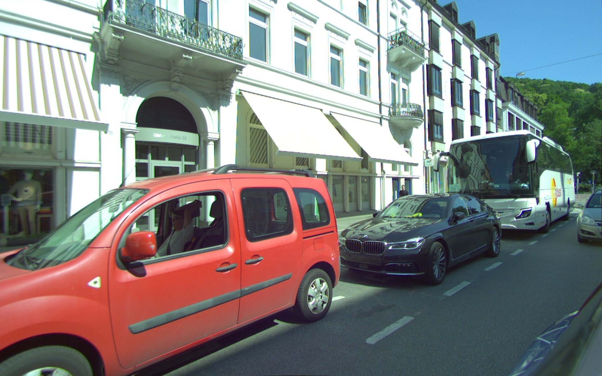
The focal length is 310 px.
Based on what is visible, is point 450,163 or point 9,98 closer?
point 9,98

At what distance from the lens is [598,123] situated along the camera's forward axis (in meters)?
68.4

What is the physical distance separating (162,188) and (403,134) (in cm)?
1910

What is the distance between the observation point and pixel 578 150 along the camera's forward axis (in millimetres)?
71353

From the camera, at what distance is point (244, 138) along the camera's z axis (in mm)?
11745

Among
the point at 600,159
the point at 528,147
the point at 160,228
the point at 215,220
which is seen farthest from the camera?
the point at 600,159

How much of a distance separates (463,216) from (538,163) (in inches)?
257

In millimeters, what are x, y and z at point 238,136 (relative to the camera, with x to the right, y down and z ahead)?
(-2170, -1710, 11594)

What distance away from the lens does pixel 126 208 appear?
8.05ft

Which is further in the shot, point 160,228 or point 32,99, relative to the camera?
point 32,99

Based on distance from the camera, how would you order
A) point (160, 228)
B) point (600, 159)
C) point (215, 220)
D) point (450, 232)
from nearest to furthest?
point (160, 228)
point (215, 220)
point (450, 232)
point (600, 159)

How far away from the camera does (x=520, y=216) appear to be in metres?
9.43

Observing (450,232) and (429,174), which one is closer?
(450,232)

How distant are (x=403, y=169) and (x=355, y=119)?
5.72m

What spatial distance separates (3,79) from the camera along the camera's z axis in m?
6.09

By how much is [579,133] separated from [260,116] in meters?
91.0

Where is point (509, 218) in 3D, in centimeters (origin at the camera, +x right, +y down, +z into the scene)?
(654, 100, 957)

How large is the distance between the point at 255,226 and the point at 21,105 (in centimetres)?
488

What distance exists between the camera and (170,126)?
1054 centimetres

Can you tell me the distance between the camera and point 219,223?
15.1ft

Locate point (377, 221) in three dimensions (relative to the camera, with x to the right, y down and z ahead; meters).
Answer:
(1.54, 0.67, 5.95)

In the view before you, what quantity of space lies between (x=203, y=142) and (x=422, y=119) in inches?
552

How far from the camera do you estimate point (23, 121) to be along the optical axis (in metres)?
5.58
